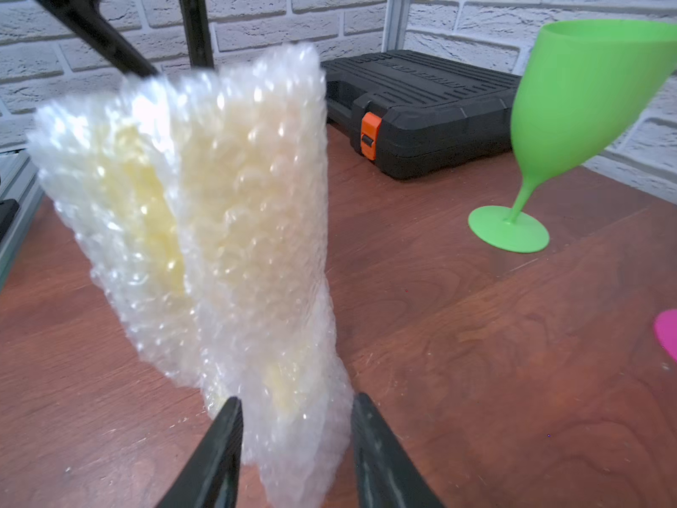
| gap fingertips the black tool case at <433, 106> | 14.5 in. |
| the green goblet at <599, 64> alignment move from the gripper axis | Right 7.0 in, then up 4.1 in. |
| the green goblet at <599, 64> offset from the gripper tips along pointing direction | 5.4 in. |
